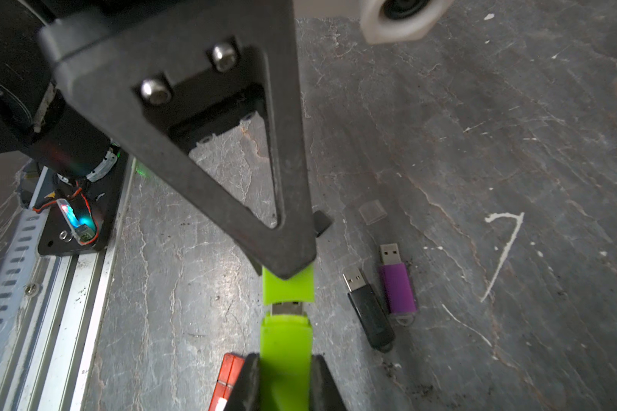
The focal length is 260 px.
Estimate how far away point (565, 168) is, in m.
0.190
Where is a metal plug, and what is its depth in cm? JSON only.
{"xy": [288, 308], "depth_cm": 9.1}
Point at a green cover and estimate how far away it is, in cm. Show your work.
Pixel: (288, 286)
Edge pixels: (263, 286), (313, 282)
Size in the image = sqrt((313 - 263)^2 + (286 - 282)^2) = 50 px
Physical size: about 1.8 cm
Distance = focal length * physical size / size in the image = 260 * 1.8 / 50 = 9.4 cm
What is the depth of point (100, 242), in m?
0.238
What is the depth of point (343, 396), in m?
0.165
